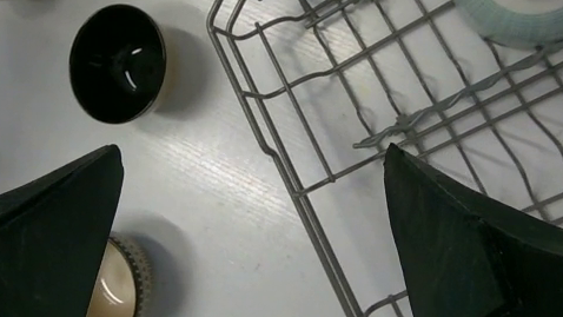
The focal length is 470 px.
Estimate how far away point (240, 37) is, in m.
0.398
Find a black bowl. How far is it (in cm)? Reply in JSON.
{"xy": [118, 55], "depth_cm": 47.8}
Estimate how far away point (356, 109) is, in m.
0.402
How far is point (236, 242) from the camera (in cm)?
44.3
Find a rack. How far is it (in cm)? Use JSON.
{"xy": [348, 52], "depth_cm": 41.1}
